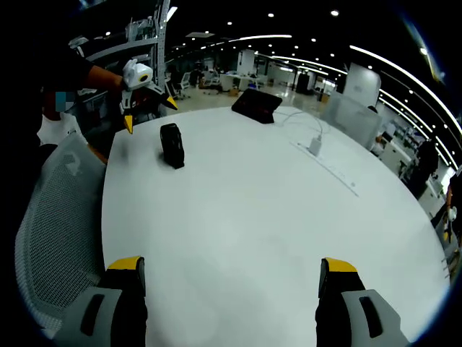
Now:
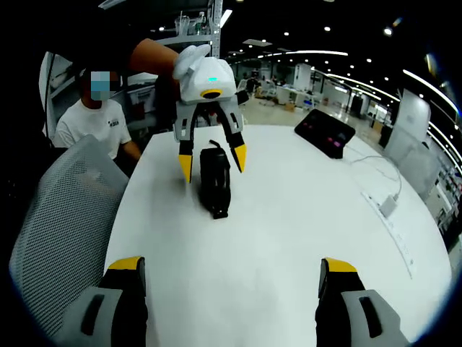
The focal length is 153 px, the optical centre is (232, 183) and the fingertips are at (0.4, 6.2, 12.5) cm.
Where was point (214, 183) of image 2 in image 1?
[172, 143]
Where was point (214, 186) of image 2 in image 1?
[172, 145]
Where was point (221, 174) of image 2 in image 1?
[176, 137]
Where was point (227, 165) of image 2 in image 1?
[178, 131]
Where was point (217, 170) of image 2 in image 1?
[173, 135]
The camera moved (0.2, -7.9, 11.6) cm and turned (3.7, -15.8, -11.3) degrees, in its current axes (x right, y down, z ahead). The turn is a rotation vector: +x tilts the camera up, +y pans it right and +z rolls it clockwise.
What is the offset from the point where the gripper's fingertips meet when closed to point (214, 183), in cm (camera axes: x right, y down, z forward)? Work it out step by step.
In image 1: (172, 143)
Lens distortion: too large to triangulate
Depth ~ 23.3 cm
Right of the camera = (x - centre x) * depth / focal length = (214 - 232) * 23.3 / 153 = -2.7 cm
Down from the camera = (y - centre y) * depth / focal length = (183 - 183) * 23.3 / 153 = 0.0 cm
From the fingertips = (right, down, depth) - fingertips = (-2.7, 0.0, 23.3) - (0.4, 6.2, 12.5) = (-3.1, -6.2, 10.8) cm
Between the fingers? no
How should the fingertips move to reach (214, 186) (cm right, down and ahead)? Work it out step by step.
In image 1: (172, 145)
Lens distortion: too large to triangulate
Depth ~ 23.4 cm
Right of the camera = (x - centre x) * depth / focal length = (214 - 232) * 23.4 / 153 = -2.8 cm
Down from the camera = (y - centre y) * depth / focal length = (186 - 183) * 23.4 / 153 = 0.5 cm
From the fingertips = (right, down, depth) - fingertips = (-2.8, 0.5, 23.4) - (0.4, 6.2, 12.5) = (-3.2, -5.7, 10.9) cm
Between the fingers? no
